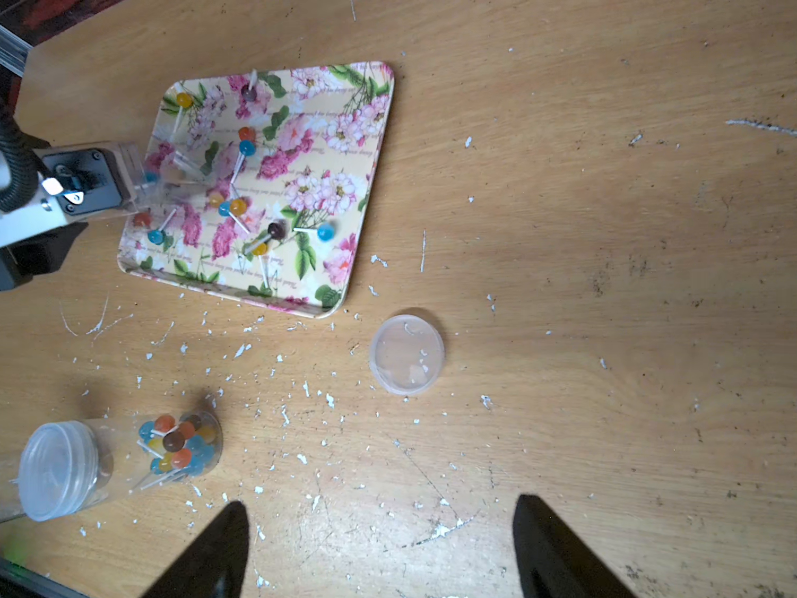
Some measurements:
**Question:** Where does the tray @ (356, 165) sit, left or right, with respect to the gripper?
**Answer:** Left.

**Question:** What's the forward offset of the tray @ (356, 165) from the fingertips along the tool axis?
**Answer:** 27.0 cm.

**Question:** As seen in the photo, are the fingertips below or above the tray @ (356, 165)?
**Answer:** Below.

